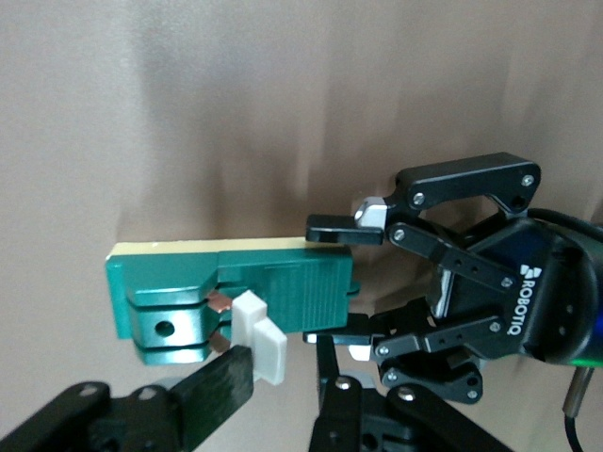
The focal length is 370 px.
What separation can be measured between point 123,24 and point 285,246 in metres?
0.123

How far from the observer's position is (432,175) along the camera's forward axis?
166 mm

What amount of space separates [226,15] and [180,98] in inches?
1.66

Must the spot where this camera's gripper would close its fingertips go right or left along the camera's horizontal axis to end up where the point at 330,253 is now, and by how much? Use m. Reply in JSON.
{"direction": "right", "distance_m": 0.024}

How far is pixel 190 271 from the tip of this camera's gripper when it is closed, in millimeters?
56

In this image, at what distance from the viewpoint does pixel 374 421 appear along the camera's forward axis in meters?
0.106

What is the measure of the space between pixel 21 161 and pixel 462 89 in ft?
0.722

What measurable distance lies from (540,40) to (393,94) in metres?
0.084

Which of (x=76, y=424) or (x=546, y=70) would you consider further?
(x=546, y=70)

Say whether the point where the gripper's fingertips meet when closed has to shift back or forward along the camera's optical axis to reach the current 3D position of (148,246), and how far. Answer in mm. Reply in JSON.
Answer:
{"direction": "forward", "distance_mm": 19}

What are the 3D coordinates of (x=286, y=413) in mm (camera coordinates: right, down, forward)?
(-12, 129, 252)

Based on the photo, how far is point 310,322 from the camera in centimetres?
18.9

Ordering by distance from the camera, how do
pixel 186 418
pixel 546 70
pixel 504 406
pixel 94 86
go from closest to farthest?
pixel 186 418 → pixel 94 86 → pixel 546 70 → pixel 504 406

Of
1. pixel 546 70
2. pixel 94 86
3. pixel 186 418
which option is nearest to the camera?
pixel 186 418

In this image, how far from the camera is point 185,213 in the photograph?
7.43 inches

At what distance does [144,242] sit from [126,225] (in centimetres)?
1.2

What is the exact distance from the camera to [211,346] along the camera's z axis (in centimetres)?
16.8

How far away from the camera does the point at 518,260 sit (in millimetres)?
177

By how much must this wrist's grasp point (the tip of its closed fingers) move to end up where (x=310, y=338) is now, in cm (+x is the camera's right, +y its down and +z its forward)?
(1.4, 0.1, 3.6)

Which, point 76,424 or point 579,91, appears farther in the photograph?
point 579,91

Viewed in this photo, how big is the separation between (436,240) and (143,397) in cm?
13.5

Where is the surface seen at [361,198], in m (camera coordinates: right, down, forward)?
(0.032, -0.016, 0.204)

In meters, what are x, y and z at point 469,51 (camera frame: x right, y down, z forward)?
(0.085, -0.091, 0.186)

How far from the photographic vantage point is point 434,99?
0.192 meters

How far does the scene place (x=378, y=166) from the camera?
199 mm

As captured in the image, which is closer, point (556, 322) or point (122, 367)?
point (556, 322)

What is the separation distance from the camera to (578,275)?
6.66 inches
